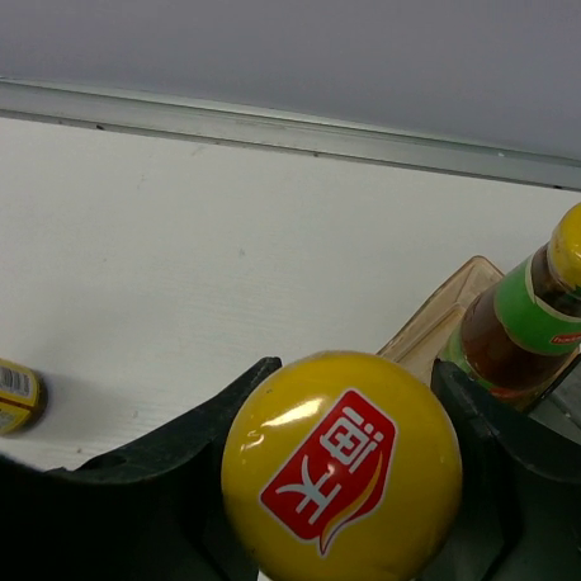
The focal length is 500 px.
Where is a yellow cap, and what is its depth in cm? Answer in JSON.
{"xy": [343, 473], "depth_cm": 7.2}
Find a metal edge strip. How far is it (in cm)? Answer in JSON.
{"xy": [335, 137], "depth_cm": 41.1}
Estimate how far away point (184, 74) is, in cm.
39.0
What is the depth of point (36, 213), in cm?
36.9
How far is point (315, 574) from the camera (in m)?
0.071
